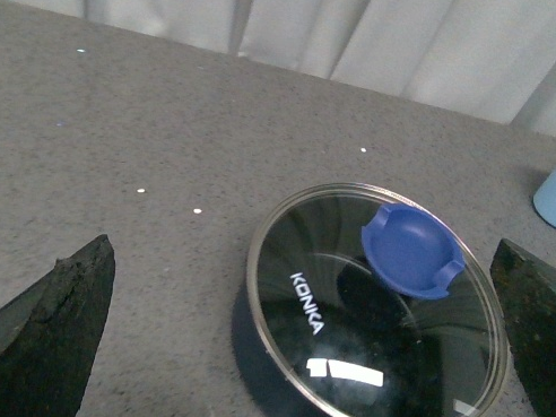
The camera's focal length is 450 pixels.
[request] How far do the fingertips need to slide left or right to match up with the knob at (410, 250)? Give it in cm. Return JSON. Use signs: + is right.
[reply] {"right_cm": 7.8}
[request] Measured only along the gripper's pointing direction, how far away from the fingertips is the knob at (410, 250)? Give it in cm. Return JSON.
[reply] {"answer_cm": 12.3}
